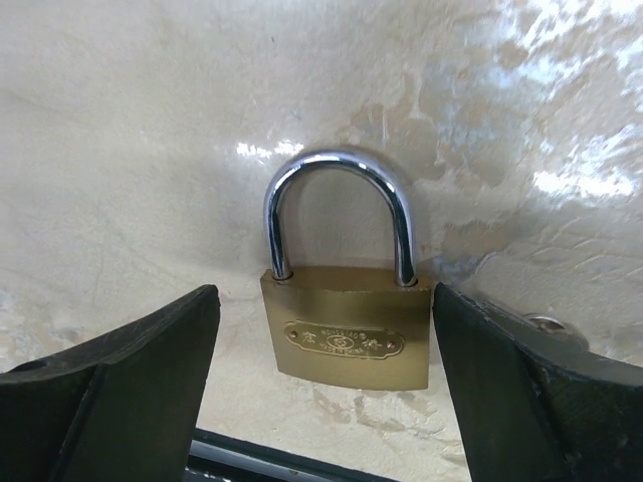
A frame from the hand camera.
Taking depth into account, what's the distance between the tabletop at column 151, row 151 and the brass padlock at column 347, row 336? 10.7 cm
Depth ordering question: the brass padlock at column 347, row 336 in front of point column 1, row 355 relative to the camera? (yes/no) yes
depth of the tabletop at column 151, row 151 15.7 cm
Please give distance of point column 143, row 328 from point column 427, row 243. 9.8 cm
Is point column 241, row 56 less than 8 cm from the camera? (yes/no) no
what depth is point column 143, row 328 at 9.9 cm
